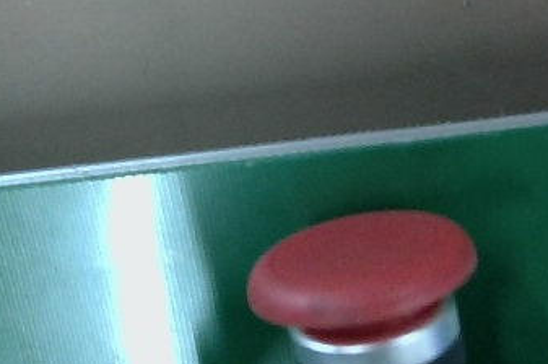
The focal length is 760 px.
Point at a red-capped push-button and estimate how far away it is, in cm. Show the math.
Position in the image: (363, 277)
Opposite edges: (251, 277), (469, 277)
Size in the image = 469 − 251 = 218 px
Physical size ≈ 3.9 cm
Depth = focal length × physical size / size in the image = 760 × 3.9 / 218 = 13.6 cm
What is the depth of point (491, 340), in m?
0.152
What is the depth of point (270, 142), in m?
0.220
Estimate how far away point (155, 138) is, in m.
0.225
